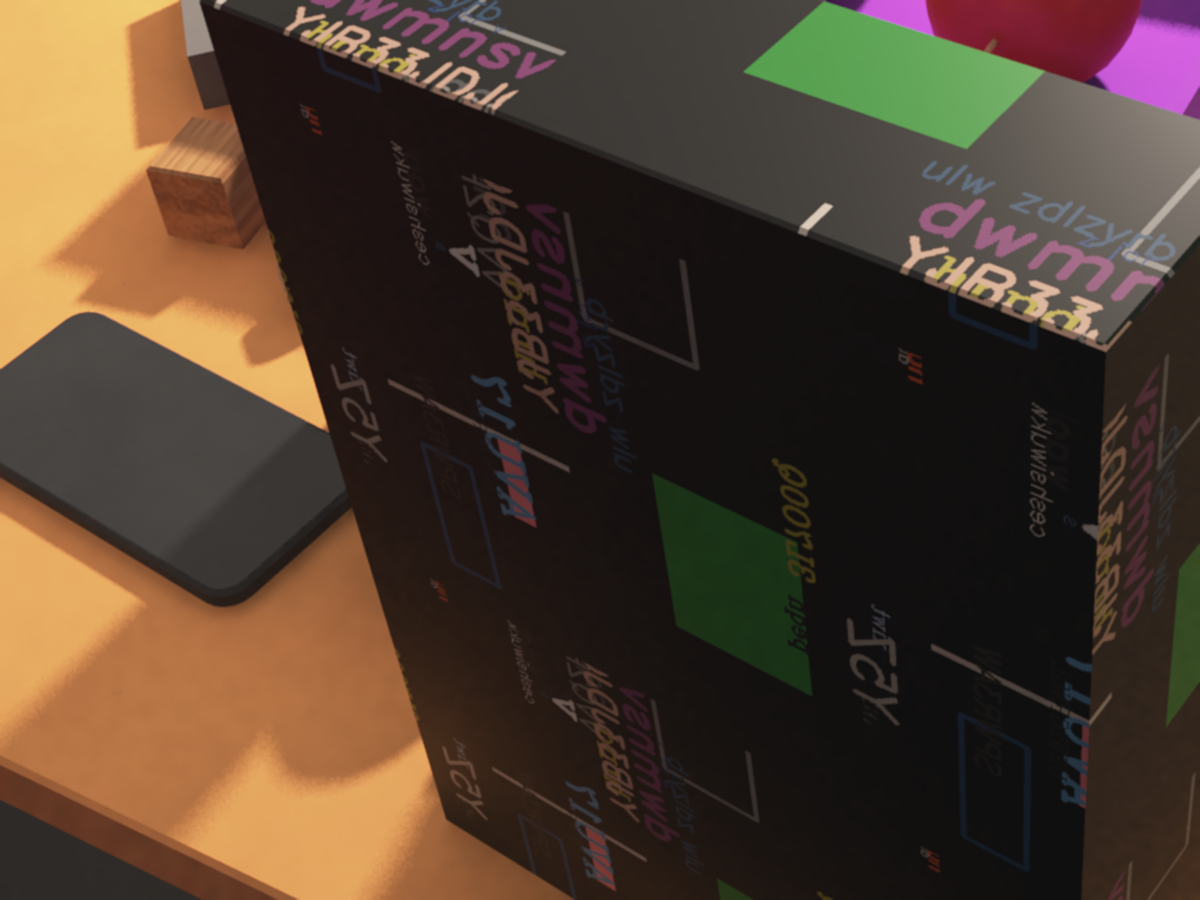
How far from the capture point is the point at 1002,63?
390 mm

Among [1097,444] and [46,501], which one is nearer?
[1097,444]

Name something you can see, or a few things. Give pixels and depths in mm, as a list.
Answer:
- cube (207, 186): 828 mm

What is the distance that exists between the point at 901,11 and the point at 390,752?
1.345 ft

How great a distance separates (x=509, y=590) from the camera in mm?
517

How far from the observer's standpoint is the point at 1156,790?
0.452 metres

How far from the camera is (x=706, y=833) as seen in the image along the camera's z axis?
0.531 m

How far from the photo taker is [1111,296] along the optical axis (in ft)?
1.121

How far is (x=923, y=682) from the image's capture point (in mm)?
426

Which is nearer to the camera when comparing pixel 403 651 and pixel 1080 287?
pixel 1080 287

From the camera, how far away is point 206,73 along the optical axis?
909 mm

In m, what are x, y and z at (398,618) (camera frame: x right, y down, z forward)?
(-0.053, 0.044, 0.570)

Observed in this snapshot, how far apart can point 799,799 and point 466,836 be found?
0.171 m

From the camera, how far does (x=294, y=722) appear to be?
67.3cm

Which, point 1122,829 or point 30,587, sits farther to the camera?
point 30,587

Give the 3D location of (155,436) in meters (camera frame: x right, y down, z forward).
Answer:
(-0.157, -0.005, 0.764)

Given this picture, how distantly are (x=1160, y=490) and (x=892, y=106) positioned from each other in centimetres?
8.3

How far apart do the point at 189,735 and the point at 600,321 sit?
0.307 meters
